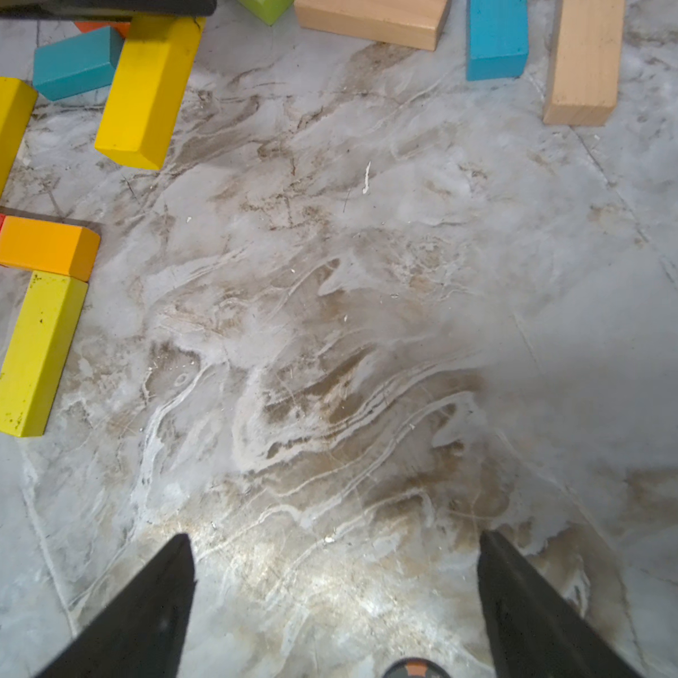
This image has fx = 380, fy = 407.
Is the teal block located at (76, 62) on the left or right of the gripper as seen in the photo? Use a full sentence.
To bring the tool in line with the teal block located at (76, 62), nudge it left.
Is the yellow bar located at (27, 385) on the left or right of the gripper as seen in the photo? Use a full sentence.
To bring the tool in line with the yellow bar located at (27, 385), nudge it left.
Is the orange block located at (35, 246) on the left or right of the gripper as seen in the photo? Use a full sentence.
To bring the tool in line with the orange block located at (35, 246), nudge it left.
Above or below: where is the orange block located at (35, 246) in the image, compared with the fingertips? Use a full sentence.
In the image, the orange block located at (35, 246) is above the fingertips.
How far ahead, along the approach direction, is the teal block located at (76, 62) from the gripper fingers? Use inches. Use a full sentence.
Looking down the gripper's axis, the fingertips are behind the teal block located at (76, 62) by 9.4 in.
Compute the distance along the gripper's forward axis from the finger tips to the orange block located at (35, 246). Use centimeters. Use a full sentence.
The forward offset of the orange block located at (35, 246) from the gripper's fingertips along the gripper's pointing direction is 16.7 cm.
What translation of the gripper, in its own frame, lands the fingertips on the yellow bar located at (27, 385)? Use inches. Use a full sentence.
The TCP reaches the yellow bar located at (27, 385) after a tool-frame translation of 7.1 in left, 1.3 in down and 4.7 in forward.
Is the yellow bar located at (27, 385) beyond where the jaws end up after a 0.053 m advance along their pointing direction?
Yes.
